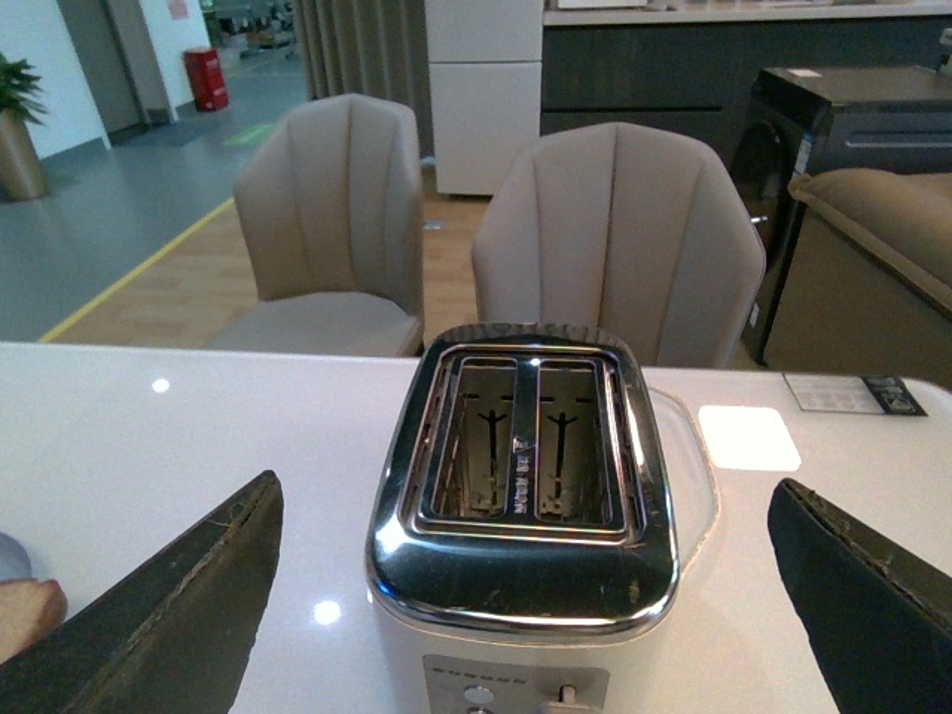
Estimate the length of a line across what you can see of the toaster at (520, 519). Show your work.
Actual size ~ 14.8 cm
Edge pixels: (372, 519), (673, 519)
Size in pixels = 673 - 372 = 301 px
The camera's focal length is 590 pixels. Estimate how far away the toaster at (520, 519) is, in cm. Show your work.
Depth = focal length * actual size / size in pixels = 590 * 14.8 / 301 = 29.0 cm
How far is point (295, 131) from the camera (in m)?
1.38
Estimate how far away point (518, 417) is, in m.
0.35
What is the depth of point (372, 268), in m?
1.48
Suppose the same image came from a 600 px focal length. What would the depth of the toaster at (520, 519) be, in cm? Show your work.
Depth = focal length * actual size / size in pixels = 600 * 14.8 / 301 = 29.5 cm
